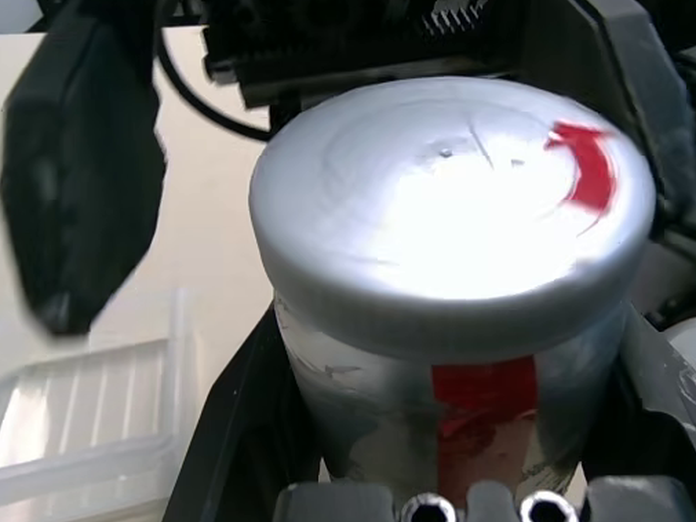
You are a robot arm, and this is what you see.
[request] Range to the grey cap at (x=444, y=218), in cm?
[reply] 7.6 centimeters.
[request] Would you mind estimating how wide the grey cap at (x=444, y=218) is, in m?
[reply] 0.057 meters.
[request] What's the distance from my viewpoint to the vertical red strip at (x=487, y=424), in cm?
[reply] 8.1 centimeters.
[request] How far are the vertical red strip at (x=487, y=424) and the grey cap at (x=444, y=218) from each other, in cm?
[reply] 3.1 centimeters.
